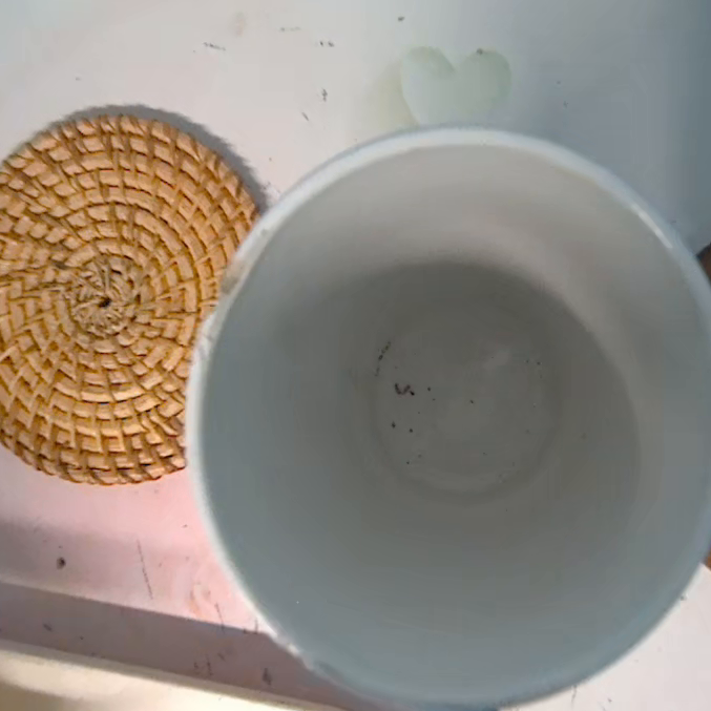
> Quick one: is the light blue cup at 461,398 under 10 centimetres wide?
Yes
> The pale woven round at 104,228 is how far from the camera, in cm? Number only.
22.5
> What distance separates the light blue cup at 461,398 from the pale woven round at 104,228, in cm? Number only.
12.4
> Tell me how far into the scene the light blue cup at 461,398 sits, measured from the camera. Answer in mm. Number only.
215
